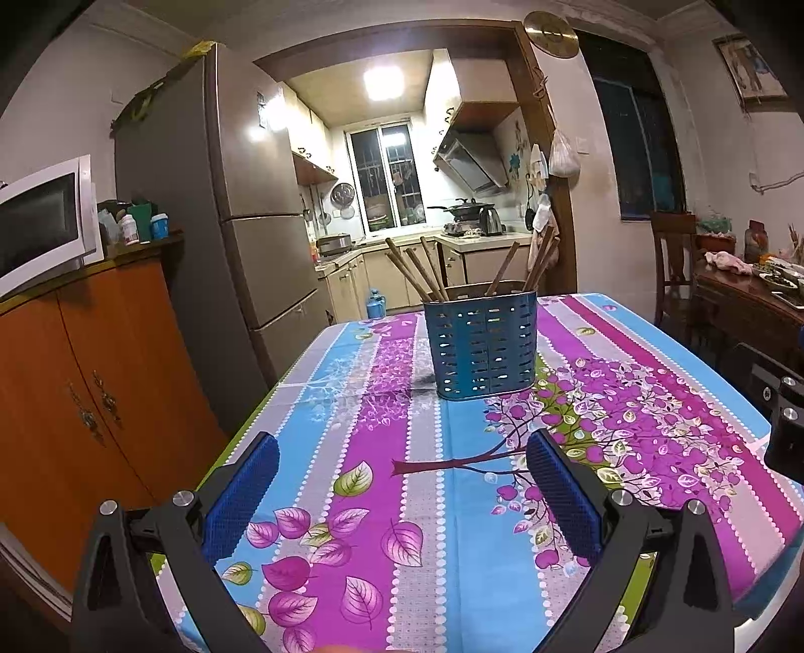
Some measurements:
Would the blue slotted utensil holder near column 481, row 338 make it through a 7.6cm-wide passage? nope
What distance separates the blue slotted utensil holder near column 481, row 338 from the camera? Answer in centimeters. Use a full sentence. The distance between the lens and the blue slotted utensil holder near column 481, row 338 is 38.4cm.
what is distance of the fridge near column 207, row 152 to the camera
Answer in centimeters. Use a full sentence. In this image, the depth of the fridge near column 207, row 152 is roughly 68.3cm.
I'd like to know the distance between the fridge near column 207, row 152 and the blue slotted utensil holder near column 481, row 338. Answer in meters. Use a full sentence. The real-world distance between the fridge near column 207, row 152 and the blue slotted utensil holder near column 481, row 338 is approximately 0.956m.
